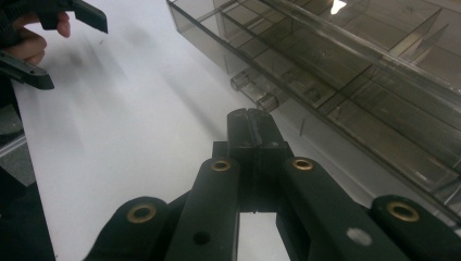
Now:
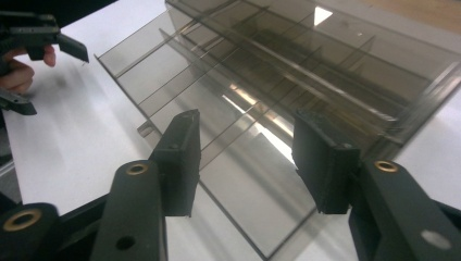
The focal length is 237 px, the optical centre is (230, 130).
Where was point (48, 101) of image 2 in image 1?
[63, 79]
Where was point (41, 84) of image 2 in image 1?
[54, 60]
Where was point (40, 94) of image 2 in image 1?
[53, 71]
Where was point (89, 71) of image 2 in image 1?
[107, 49]
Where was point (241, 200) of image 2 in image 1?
hidden
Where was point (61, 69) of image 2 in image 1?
[75, 45]
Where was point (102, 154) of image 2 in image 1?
[126, 142]
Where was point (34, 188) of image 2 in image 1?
[50, 176]
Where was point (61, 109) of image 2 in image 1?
[78, 89]
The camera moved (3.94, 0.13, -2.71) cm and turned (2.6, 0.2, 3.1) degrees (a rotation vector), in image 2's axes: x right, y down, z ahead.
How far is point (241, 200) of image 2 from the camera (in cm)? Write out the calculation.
Same point in image 1: hidden, so can't triangulate
Depth ≈ 21.1 cm
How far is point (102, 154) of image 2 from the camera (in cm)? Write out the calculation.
Same point in image 1: (126, 142)
Lens distortion: small
Without the rotation = (126, 142) rotated by (-2.6, -0.2, -3.1) degrees = (126, 159)
Parallax in x = 126 − 102 = 24 px
Pixels from centre = 126 − 230 = -104 px
Depth = (focal length × move right − pixels from centre × move ahead) ÷ parallax = (237 × 3.94 − (-104) × (-2.71)) ÷ 24 = (933.78 − 281.84) ÷ 24 = 651.94 ÷ 24 = 27.2 cm
